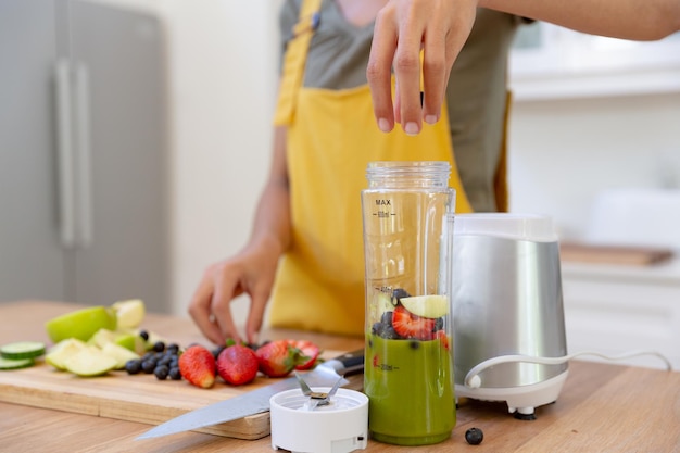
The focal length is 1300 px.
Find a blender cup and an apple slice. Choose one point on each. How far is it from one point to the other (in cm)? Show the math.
Blender cup: at (407, 301), depth ≈ 105.2 cm
Apple slice: at (80, 324), depth ≈ 139.3 cm
Gap in the image plane ≈ 33.6 cm
Depth gap = 139.3 - 105.2 = 34.1 cm
Straight-line distance = sqrt(gap in the image plane^2 + depth gap^2) = sqrt(33.6^2 + 34.1^2) = 47.9 cm
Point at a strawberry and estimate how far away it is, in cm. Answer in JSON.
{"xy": [277, 357], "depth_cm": 122.3}
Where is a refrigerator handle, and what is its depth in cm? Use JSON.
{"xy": [65, 154], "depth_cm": 256.0}
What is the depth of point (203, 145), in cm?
287.1
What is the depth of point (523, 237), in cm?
113.1
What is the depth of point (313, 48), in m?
1.608
